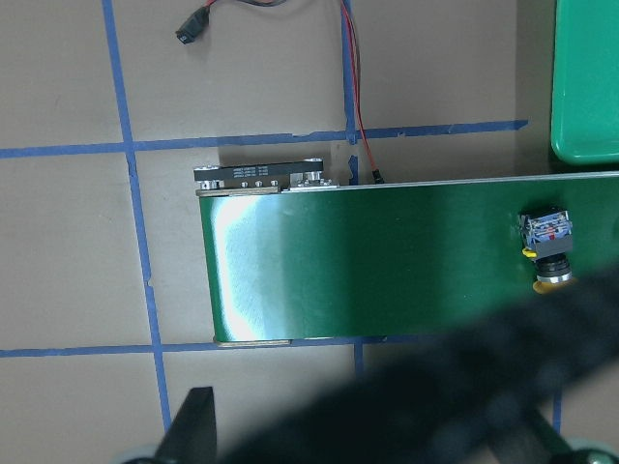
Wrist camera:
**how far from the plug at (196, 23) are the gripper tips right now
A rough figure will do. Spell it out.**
Four hundred two millimetres.

